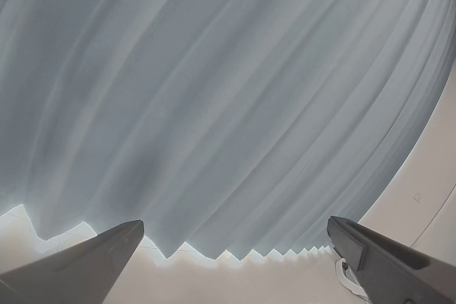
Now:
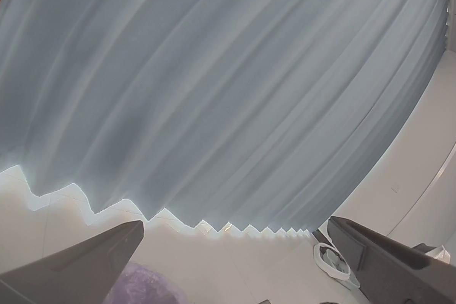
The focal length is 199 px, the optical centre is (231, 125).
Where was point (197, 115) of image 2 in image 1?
[219, 144]
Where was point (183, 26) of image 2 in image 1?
[202, 45]
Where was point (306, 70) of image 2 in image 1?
[336, 87]
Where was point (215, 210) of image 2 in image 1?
[239, 240]
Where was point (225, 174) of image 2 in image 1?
[249, 203]
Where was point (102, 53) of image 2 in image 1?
[107, 84]
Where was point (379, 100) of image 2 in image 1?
[403, 110]
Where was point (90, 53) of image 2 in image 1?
[92, 83]
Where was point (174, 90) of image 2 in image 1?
[194, 121]
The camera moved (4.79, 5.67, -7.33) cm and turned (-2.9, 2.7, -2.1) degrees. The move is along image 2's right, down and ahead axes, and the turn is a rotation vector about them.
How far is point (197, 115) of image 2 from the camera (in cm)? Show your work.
In image 1: (219, 144)
Lens distortion: small
With the camera's turn undone = (219, 144) rotated by (2.9, -2.7, 2.1) degrees = (209, 133)
Shift in y = 133 - 115 = 18 px
Pixels from centre = 133 - 125 = 8 px
Depth = (focal length * move down - pixels from centre * move ahead) / shift = (199 * 5.67 - 8 * (-7.33)) / 18 = (1128.33 - (-58.64)) / 18 = 1186.97 / 18 = 65.9 cm
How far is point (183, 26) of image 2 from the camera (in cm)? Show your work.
In image 1: (202, 45)
Lens distortion: too large to triangulate
Estimated depth ≈ 46.6 cm
